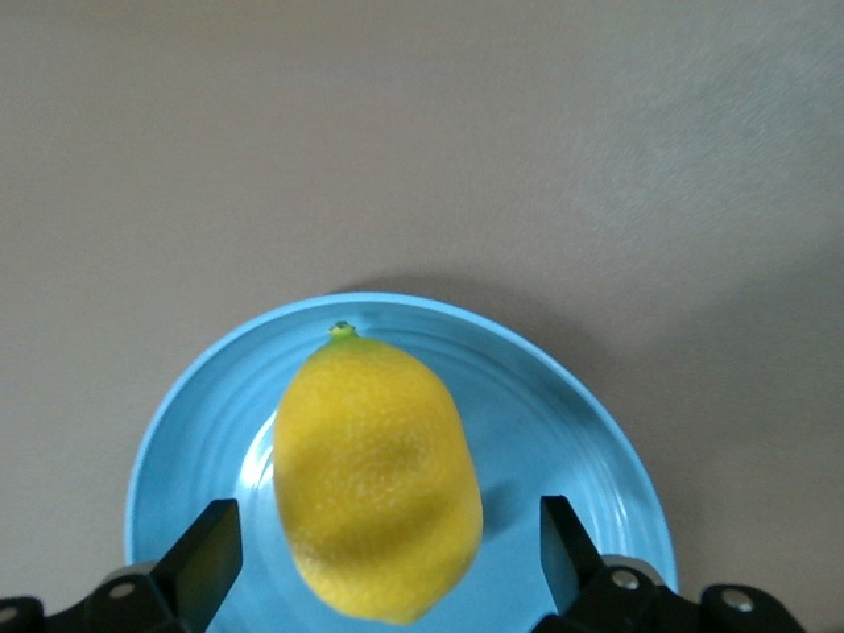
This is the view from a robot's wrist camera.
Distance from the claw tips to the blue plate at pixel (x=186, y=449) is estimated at 8.6 cm.
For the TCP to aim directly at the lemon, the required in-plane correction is 0.2 cm to the left and 2.3 cm up.
